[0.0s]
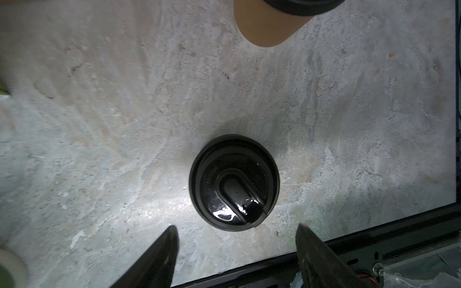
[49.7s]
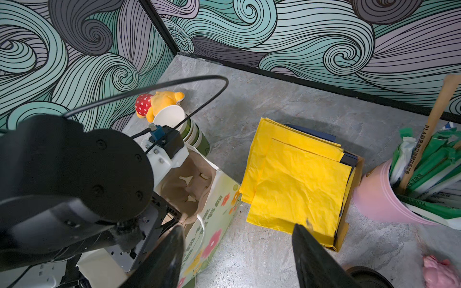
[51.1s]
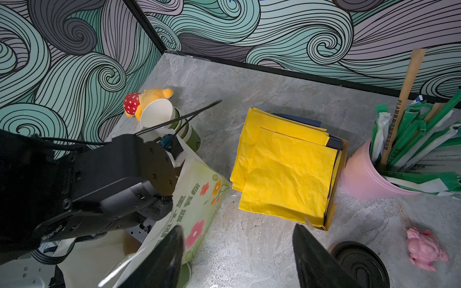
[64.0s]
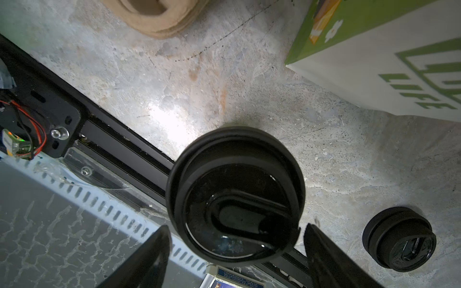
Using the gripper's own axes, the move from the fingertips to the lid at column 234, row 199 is 0.000 m to the left, 0.020 m up and 0.006 m forward.
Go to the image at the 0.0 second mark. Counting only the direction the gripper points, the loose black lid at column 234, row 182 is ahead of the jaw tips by 0.051 m.
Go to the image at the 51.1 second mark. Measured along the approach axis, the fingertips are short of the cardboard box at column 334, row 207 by 0.195 m.
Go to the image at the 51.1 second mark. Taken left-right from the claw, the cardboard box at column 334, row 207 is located 0.217 m to the right.
